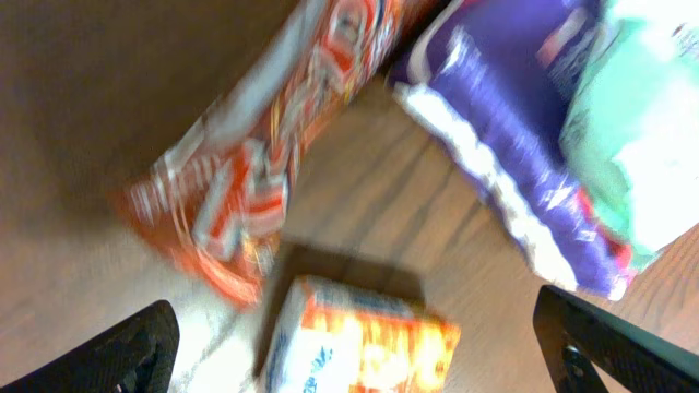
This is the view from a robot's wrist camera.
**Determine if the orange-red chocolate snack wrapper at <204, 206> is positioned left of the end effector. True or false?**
True

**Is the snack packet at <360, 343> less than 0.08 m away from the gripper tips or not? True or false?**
True

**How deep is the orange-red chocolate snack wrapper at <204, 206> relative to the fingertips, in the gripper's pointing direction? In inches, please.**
Roughly 0.7 in

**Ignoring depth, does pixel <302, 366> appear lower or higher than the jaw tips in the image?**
Lower

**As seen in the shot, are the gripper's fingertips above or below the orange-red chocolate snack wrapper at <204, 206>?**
Below

